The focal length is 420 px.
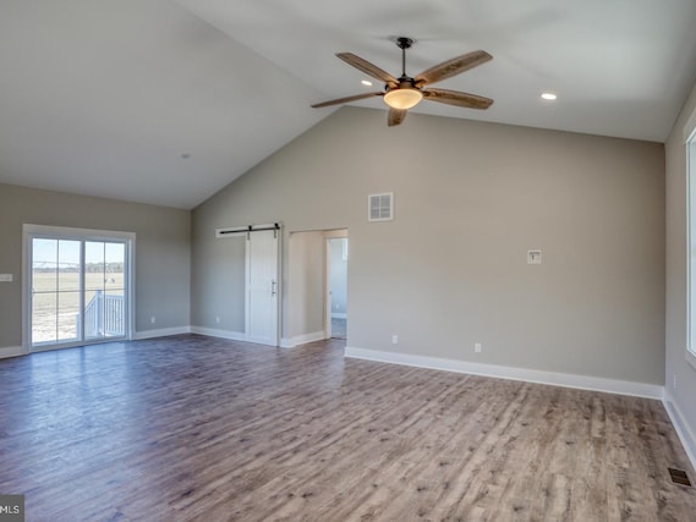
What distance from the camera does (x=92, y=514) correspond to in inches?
92.6

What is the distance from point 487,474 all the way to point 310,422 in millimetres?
1617

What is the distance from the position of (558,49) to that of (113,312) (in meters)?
8.22

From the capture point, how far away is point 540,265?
5293mm

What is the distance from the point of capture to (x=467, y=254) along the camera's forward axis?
18.9ft

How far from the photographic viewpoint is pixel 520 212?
5419 mm

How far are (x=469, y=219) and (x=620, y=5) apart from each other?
3.51m

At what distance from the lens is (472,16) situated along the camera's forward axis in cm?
291

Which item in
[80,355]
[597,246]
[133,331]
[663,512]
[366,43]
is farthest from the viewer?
[133,331]

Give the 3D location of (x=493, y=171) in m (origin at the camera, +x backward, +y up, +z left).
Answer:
(-5.60, 1.19, -1.93)

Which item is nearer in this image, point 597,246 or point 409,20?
point 409,20

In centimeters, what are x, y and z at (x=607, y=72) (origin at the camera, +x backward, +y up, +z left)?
(-318, 141, -193)

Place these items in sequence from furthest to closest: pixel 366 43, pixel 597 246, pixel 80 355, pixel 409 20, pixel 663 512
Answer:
pixel 80 355 > pixel 597 246 > pixel 366 43 > pixel 409 20 > pixel 663 512

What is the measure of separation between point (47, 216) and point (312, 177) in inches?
180

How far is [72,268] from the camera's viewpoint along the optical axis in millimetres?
7341

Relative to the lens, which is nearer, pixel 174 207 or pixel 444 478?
pixel 444 478

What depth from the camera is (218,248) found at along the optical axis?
8630mm

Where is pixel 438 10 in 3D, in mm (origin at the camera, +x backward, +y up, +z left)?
(-2952, 1766, -634)

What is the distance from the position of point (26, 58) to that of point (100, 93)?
0.84m

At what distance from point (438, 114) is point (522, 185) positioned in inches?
58.4

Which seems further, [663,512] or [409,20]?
[409,20]

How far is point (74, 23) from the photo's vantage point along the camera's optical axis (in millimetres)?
3890

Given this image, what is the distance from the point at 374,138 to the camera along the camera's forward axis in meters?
6.52
